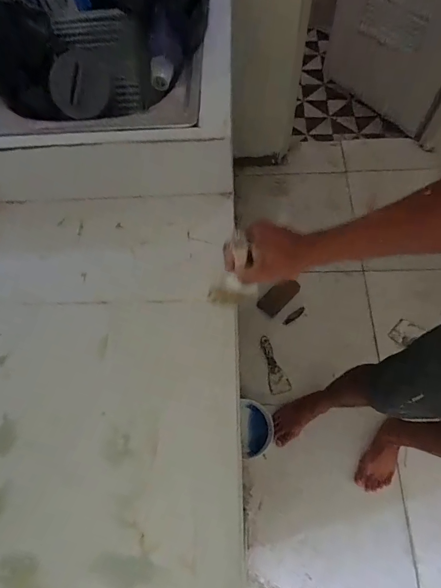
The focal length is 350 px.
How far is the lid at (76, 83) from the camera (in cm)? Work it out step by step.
Endpoints: (80, 48), (80, 120)
True size ~ 12.0 cm
Apparent size = 120 - 48 = 72 px
Distance from the camera = focal length * true size / apparent size = 350 * 12.0 / 72 = 58.3 cm
